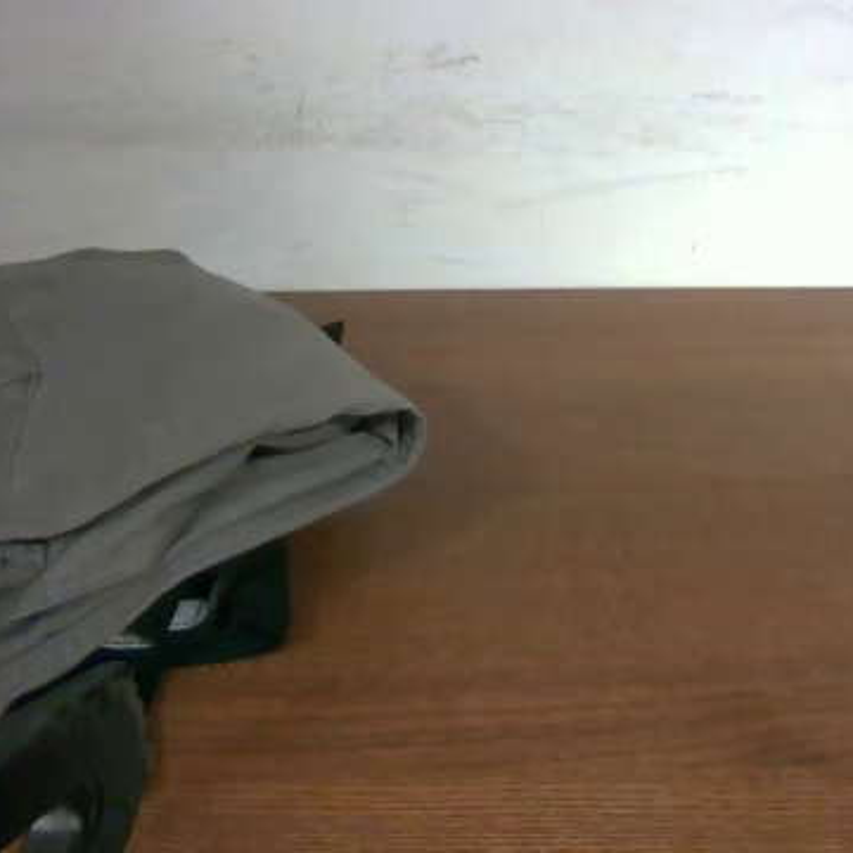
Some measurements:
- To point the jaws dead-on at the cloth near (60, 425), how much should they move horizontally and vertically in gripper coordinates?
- left by 0.184 metres, down by 0.061 metres
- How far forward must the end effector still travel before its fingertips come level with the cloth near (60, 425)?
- approximately 0.202 metres
